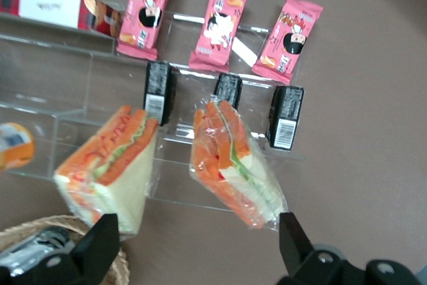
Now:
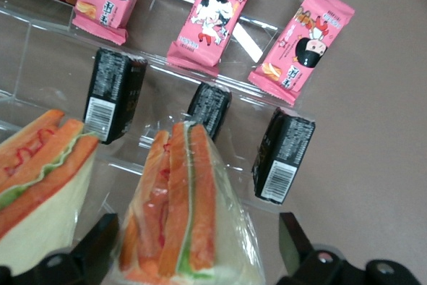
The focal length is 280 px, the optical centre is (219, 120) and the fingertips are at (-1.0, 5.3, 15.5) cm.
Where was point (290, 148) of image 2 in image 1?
[289, 108]
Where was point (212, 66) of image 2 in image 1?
[224, 65]
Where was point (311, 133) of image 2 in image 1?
[301, 95]
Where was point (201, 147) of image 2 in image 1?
[228, 111]
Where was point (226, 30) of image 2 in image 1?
[230, 37]
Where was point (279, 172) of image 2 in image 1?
[284, 127]
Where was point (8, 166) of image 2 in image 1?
[111, 138]
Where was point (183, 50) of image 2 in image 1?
[201, 57]
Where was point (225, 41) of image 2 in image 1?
[230, 45]
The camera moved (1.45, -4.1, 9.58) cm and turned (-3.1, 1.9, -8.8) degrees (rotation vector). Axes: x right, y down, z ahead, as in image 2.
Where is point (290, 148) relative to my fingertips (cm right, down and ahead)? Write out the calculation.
In image 1: (289, 108)
Lens distortion: small
With the camera's turn undone = (289, 108) rotated by (3.1, -1.9, 8.8) degrees = (282, 103)
Parallax in y = 103 - 148 = -45 px
Pixels from centre = 103 - 120 = -17 px
Depth = (focal length * move down - pixels from centre * move ahead) / parallax = (280 * (-4.1) - (-17) * 9.58) / (-45) = (-1148 - (-162.86)) / (-45) = -985.14 / (-45) = 21.9 cm
Right of the camera = (x - centre x) * depth / focal length = (290 - 219) * 21.9 / 280 = 5.6 cm
Down from the camera = (y - centre y) * depth / focal length = (148 - 120) * 21.9 / 280 = 2.2 cm
Offset = (right, down, depth) - fingertips = (5.6, 2.2, 21.9) - (-1.0, 5.3, 15.5) = (6.6, -3.1, 6.4) cm
Would closing now pinch that exact spot? no
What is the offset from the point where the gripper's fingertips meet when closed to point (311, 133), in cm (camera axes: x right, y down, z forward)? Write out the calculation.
In image 1: (301, 95)
Lens distortion: small
With the camera's turn undone = (301, 95) rotated by (3.1, -1.9, 8.8) degrees = (295, 92)
Parallax in y = 92 - 133 = -41 px
Pixels from centre = 92 - 120 = -28 px
Depth = (focal length * move down - pixels from centre * move ahead) / parallax = (280 * (-4.1) - (-28) * 9.58) / (-41) = (-1148 - (-268.24)) / (-41) = -879.76 / (-41) = 21.5 cm
Right of the camera = (x - centre x) * depth / focal length = (311 - 219) * 21.5 / 280 = 7.1 cm
Down from the camera = (y - centre y) * depth / focal length = (133 - 120) * 21.5 / 280 = 1.0 cm
Offset = (right, down, depth) - fingertips = (7.1, 1.0, 21.5) - (-1.0, 5.3, 15.5) = (8.1, -4.3, 6.0) cm
Would closing now pinch that exact spot? no
